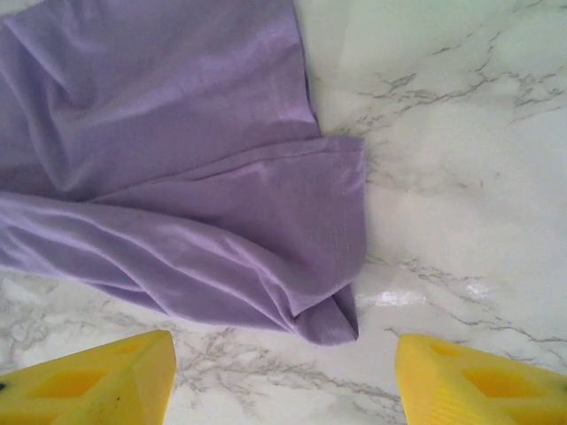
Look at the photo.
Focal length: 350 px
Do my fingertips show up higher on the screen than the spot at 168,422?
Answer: Yes.
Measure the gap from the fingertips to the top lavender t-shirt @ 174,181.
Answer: 7.1 inches.
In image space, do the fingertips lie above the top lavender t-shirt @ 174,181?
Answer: No.
